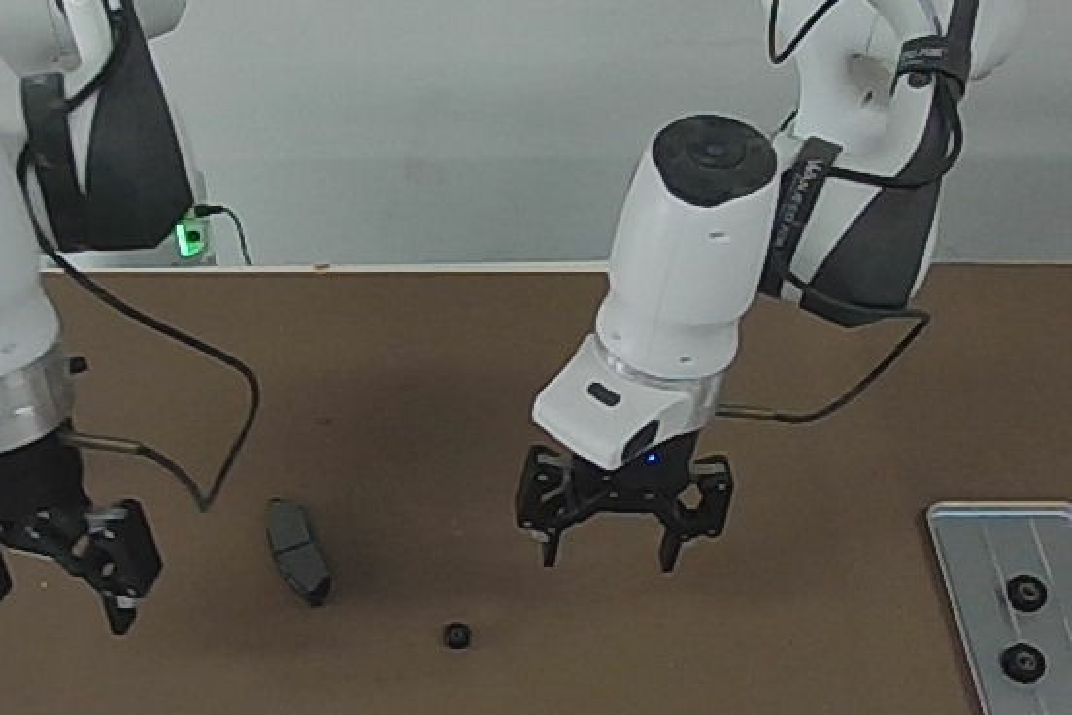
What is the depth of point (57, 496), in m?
0.69
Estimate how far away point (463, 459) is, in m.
1.10
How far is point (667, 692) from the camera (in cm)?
96.4
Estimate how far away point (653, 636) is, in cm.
99.7
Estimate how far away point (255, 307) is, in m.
1.21
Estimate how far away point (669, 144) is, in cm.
64.7
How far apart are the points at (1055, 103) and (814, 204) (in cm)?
143.2
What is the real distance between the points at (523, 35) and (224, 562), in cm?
106.6
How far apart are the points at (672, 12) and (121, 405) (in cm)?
104.0
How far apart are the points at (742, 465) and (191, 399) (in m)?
0.52
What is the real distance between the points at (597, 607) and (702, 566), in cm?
10.3
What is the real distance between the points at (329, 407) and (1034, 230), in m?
1.52
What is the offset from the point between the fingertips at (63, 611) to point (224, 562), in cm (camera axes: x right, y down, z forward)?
5.3, -1.9, 24.4
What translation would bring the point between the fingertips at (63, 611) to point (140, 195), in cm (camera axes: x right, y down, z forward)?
9.0, -24.0, -13.4
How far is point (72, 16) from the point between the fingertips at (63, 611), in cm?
36.7
